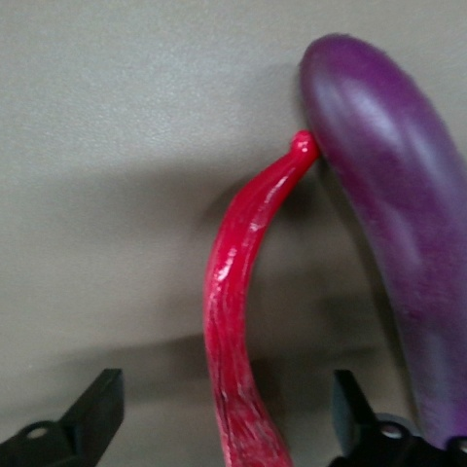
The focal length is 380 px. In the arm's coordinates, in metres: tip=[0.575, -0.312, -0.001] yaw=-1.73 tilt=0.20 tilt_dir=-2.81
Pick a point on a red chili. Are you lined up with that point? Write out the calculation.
Red chili: at (252, 443)
Spot straight below the gripper: (228, 380)
Gap right in the picture: about 0.009 m
Gap up in the picture: about -0.021 m
Picture right, in the arm's axes = (cos(yaw), sin(yaw)) = (cos(-1.73), sin(-1.73)) = (-0.159, -0.987)
Picture up, in the arm's axes = (-sin(yaw), cos(yaw)) = (0.987, -0.159)
Move = gap right * picture right + gap up * picture up = 0.009 * (-0.159, -0.987) + (-0.021) * (0.987, -0.159) = (-0.022, -0.006) m
Goal = tip + move = (0.575, -0.312) + (-0.022, -0.006) = (0.553, -0.318) m
Distance to move = sqrt((-0.022)^2 + (-0.006)^2) = 0.023 m
Lined up (within 0.02 m)? 0.023 >= 0.02, so no
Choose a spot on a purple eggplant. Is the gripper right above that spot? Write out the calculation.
Purple eggplant: at (383, 140)
Spot straight below the gripper: (228, 380)
Gap right in the picture: about 0.054 m
Gap up in the picture: about 0.101 m
Picture right, in the arm's axes = (cos(yaw), sin(yaw)) = (cos(-1.73), sin(-1.73)) = (-0.159, -0.987)
Picture up, in the arm's axes = (-sin(yaw), cos(yaw)) = (0.987, -0.159)
Move = gap right * picture right + gap up * picture up = 0.054 * (-0.159, -0.987) + 0.101 * (0.987, -0.159) = (0.091, -0.069) m
Goal = tip + move = (0.575, -0.312) + (0.091, -0.069) = (0.666, -0.381) m
Distance to move = sqrt(0.091^2 + (-0.069)^2) = 0.114 m
Lined up (within 0.02 m)? 0.114 >= 0.02, so no
